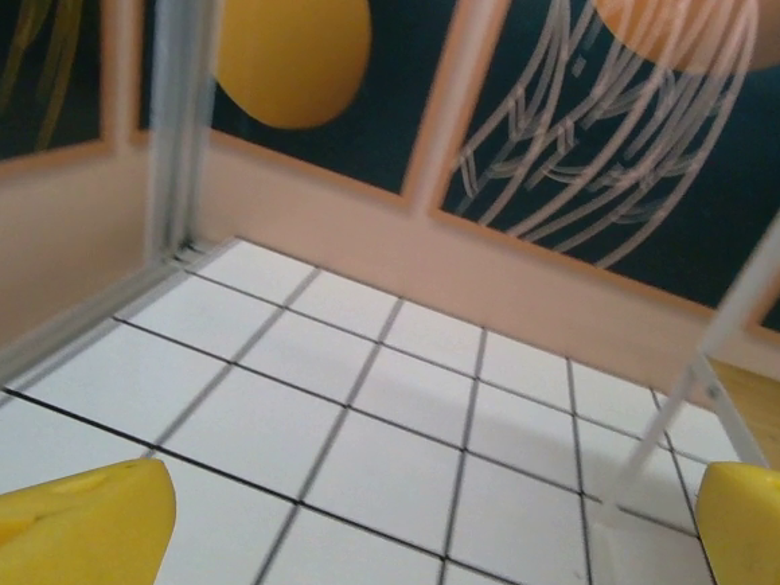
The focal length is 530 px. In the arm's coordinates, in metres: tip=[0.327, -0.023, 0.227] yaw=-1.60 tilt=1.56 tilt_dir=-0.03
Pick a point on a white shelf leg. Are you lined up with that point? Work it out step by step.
White shelf leg: at (673, 412)
Spot straight below the gripper: below the image
Error right in the image ≈ 0.194 m
Error up in the image ≈ 0.205 m
Image right, in the arm's axes = (cos(yaw), sin(yaw)) = (cos(-1.60), sin(-1.60)) = (-0.029, -1.000)
Image up, in the arm's axes = (-sin(yaw), cos(yaw)) = (1.000, -0.029)
Move = error right * image right + error up * image up = 0.194 * (-0.029, -1.000) + 0.205 * (1.000, -0.029) = (0.199, -0.200) m
Goal = tip + move = (0.327, -0.023) + (0.199, -0.200) = (0.526, -0.223) m
Length of the move = sqrt(0.199^2 + (-0.200)^2) = 0.282 m
Lined up (within 0.02 m)? 0.282 >= 0.02, so no
